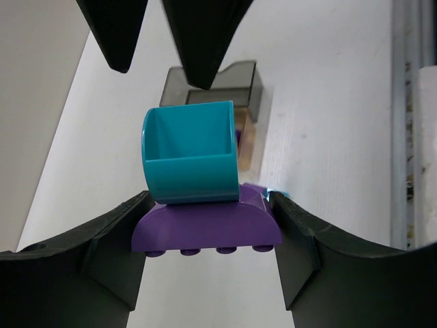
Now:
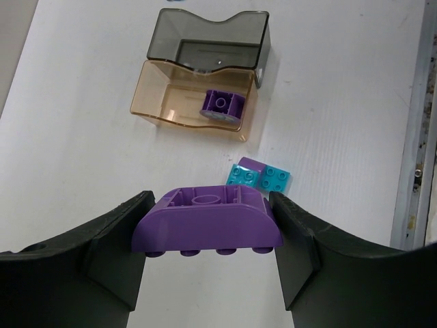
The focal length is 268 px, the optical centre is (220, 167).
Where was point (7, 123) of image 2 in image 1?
[48, 172]
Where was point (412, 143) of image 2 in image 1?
[399, 157]
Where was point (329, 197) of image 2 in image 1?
[327, 213]
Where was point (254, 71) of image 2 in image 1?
[247, 109]
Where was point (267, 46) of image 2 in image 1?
[258, 88]
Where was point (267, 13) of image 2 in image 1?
[255, 61]
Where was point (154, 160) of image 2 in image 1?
hidden
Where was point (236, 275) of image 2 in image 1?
[247, 296]
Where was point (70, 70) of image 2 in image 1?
[99, 124]
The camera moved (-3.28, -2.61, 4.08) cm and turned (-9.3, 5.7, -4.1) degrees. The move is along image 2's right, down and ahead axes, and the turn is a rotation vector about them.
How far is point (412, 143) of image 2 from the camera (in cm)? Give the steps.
In image 1: (399, 157)
Lens distortion: small
Without the rotation = (399, 157) rotated by (9.3, -5.7, 4.1) degrees = (367, 126)
Disparity in x = 367 - 412 = -45 px
Pixels from centre = 367 - 220 = 147 px
Depth = (focal length · move right - pixels from centre · move ahead) / disparity = (268 · (-3.28) - 147 · 4.08) / (-45) = (-879.04 - 599.76) / (-45) = -1478.8 / (-45) = 32.9 cm
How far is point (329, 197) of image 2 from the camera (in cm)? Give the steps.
In image 1: (327, 213)
Lens distortion: small
Without the rotation = (327, 213) rotated by (9.3, -5.7, 4.1) degrees = (294, 174)
Disparity in x = 294 - 329 = -35 px
Pixels from centre = 294 - 220 = 74 px
Depth = (focal length · move right - pixels from centre · move ahead) / disparity = (268 · (-3.28) - 74 · 4.08) / (-35) = (-879.04 - 301.92) / (-35) = -1180.96 / (-35) = 33.7 cm
